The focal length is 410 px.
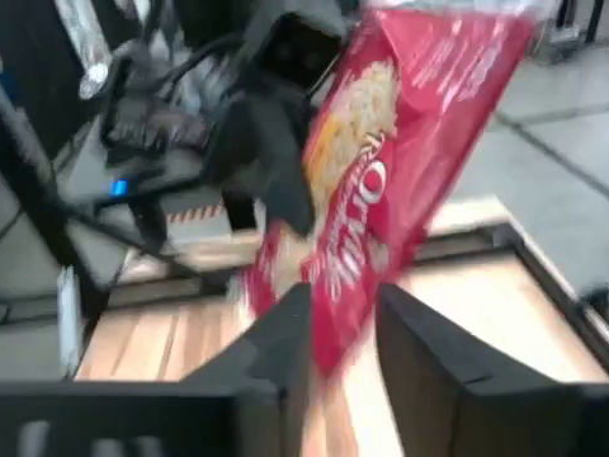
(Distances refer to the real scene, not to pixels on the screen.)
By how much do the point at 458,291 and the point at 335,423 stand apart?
29.3cm

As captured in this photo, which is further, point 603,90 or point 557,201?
point 603,90

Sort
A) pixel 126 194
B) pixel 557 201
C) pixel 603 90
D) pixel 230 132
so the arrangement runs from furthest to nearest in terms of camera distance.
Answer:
pixel 603 90
pixel 557 201
pixel 126 194
pixel 230 132

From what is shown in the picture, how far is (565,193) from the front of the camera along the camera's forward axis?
2268 millimetres

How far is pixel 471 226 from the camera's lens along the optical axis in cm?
76.5

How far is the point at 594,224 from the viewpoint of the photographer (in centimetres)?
202.8

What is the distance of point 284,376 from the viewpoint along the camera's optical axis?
6.3 centimetres

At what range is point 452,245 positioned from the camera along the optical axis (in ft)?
2.422

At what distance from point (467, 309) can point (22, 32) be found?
3.605m

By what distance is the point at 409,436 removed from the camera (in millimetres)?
80

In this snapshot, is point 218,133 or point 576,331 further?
point 576,331

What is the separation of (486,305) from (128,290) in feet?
2.034

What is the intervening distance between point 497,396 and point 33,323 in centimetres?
87.8

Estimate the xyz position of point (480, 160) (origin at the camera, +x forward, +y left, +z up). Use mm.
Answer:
(2674, -1144, 442)

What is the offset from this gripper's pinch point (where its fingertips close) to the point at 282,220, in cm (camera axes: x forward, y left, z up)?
(10.0, 2.2, 2.3)

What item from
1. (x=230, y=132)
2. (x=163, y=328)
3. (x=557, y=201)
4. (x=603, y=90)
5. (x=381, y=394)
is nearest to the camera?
(x=230, y=132)

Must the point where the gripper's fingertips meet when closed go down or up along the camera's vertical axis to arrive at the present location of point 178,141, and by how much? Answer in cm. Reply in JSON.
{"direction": "up", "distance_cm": 7.1}

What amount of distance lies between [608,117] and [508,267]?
303.1 cm

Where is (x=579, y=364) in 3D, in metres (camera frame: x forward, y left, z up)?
(0.523, -0.353, -0.175)

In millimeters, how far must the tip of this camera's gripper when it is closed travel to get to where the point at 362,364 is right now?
492

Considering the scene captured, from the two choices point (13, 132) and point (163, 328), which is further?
point (163, 328)

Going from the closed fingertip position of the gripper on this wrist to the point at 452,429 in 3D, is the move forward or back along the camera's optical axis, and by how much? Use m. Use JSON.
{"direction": "back", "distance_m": 0.047}

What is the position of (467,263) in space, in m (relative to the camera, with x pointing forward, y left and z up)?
(0.703, -0.279, -0.060)

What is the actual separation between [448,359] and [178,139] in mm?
218

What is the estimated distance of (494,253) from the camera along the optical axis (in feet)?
2.332

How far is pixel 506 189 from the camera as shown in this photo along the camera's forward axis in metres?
2.365

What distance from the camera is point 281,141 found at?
0.224m
